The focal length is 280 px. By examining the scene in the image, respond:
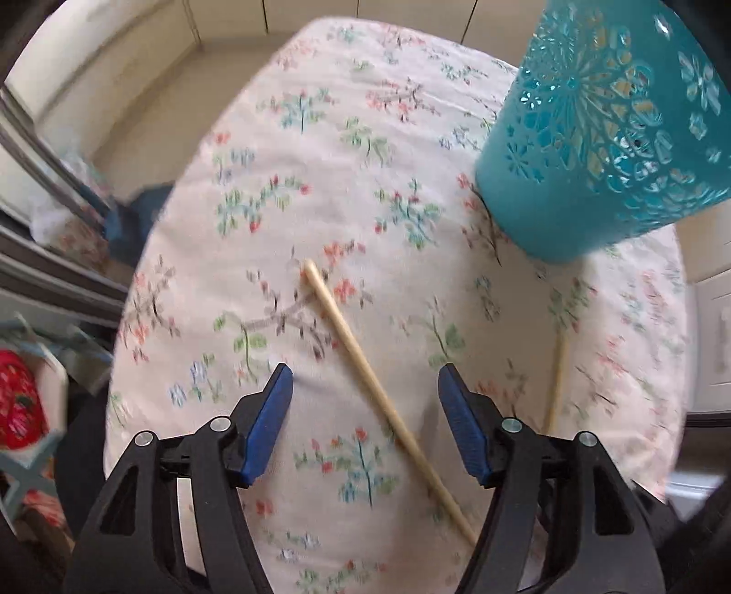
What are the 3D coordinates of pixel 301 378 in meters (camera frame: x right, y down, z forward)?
(-0.030, 0.040, 0.132)

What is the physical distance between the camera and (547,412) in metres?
0.14

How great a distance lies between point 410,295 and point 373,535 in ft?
0.45

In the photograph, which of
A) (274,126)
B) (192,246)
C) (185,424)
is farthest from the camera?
(274,126)

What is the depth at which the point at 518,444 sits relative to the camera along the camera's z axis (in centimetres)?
6.5

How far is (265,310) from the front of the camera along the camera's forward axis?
0.452 ft

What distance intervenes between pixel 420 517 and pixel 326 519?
52 millimetres

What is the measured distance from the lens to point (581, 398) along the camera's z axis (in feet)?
0.46

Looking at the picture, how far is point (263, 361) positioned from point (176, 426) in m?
0.07

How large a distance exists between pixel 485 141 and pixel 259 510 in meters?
0.29

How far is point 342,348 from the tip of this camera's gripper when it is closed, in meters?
0.01

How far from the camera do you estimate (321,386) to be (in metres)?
0.13

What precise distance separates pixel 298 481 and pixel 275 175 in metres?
0.17

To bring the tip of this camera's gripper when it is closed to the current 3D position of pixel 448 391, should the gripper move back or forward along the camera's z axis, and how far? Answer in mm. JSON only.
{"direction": "back", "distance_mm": 19}

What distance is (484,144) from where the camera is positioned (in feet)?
0.58

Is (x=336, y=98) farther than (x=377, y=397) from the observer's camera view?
Yes

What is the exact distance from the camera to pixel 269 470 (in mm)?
119

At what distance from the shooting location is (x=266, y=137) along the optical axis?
159 millimetres

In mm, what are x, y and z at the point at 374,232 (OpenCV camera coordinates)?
(6, -36, 153)

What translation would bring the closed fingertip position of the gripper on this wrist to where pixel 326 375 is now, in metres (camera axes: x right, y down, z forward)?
(-0.018, 0.004, 0.003)

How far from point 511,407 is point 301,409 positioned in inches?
4.59

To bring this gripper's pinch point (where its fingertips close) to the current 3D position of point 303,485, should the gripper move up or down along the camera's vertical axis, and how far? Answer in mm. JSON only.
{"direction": "down", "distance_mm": 62}

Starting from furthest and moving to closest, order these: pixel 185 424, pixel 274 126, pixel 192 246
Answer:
pixel 274 126 → pixel 192 246 → pixel 185 424

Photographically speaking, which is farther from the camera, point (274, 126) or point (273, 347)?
point (274, 126)

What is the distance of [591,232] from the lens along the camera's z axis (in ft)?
0.33

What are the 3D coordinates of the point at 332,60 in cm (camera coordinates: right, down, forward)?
(-2.7, -20.7, 18.1)

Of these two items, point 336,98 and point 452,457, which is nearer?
point 452,457
